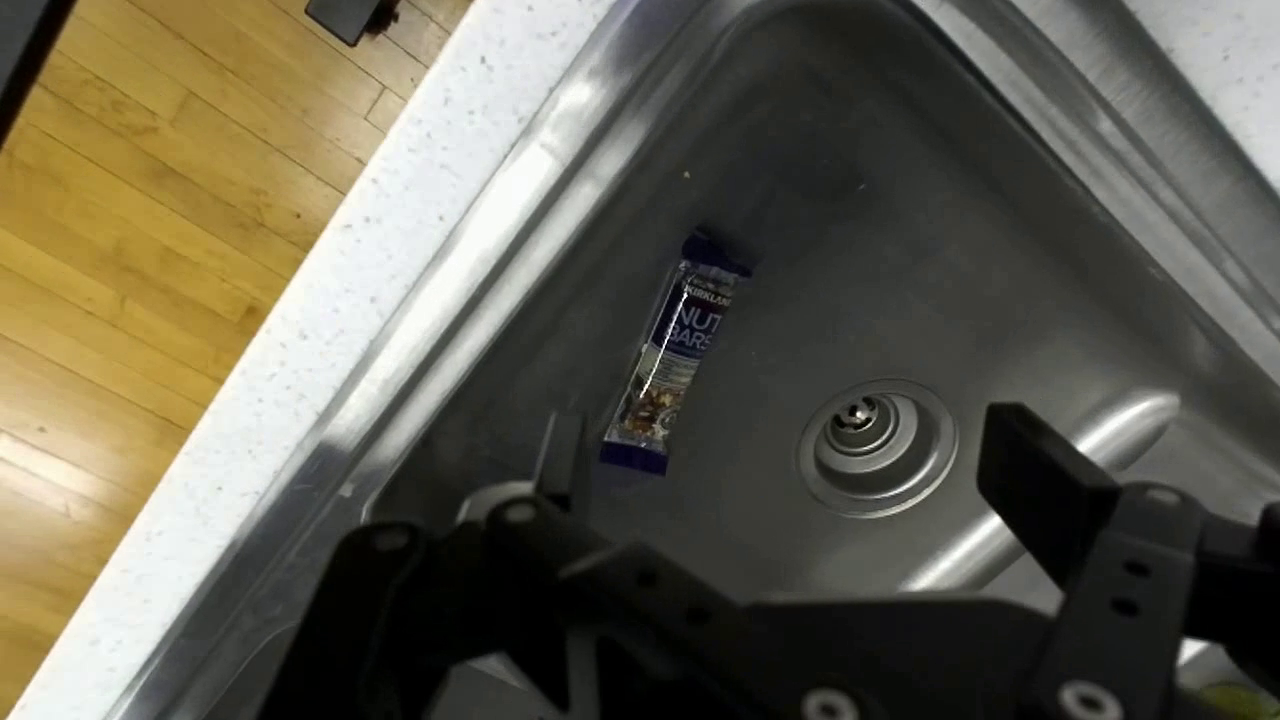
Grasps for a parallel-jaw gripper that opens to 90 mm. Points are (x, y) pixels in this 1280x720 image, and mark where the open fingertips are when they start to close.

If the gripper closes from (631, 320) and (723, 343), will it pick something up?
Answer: Yes

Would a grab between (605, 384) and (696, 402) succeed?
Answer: Yes

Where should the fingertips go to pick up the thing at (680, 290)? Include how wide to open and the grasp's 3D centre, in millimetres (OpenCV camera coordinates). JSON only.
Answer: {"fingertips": [[626, 343], [707, 369]], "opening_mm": 57, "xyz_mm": [13, 3, 461]}

